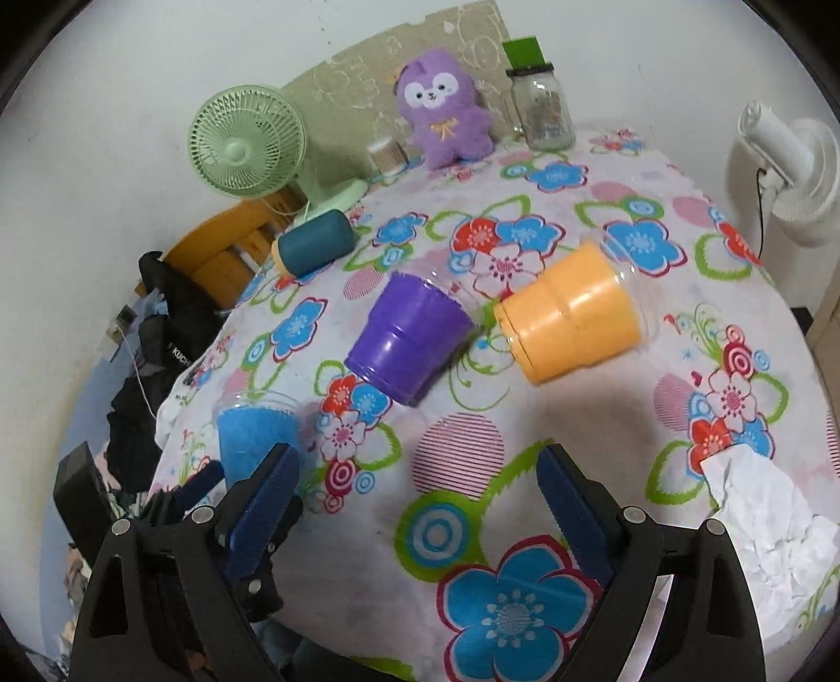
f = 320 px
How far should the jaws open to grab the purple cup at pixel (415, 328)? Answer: 60 millimetres.
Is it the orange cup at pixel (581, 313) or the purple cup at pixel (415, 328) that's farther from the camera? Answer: The purple cup.
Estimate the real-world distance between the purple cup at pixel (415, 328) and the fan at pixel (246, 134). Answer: 444 millimetres.
